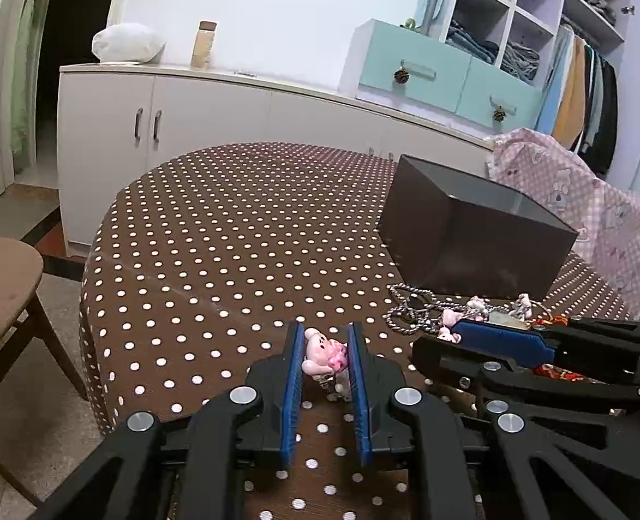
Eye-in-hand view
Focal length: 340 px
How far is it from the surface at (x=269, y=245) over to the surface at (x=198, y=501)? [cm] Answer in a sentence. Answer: The distance from the surface at (x=269, y=245) to the surface at (x=198, y=501) is 18.3cm.
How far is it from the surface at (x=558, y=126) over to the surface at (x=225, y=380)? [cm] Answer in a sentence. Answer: The distance from the surface at (x=558, y=126) to the surface at (x=225, y=380) is 141.3cm.
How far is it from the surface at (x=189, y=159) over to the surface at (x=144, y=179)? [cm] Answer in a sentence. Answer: The distance from the surface at (x=189, y=159) to the surface at (x=144, y=179) is 7.6cm.
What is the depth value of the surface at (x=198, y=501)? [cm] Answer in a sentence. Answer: From the lens, the surface at (x=198, y=501) is about 4.4cm away.
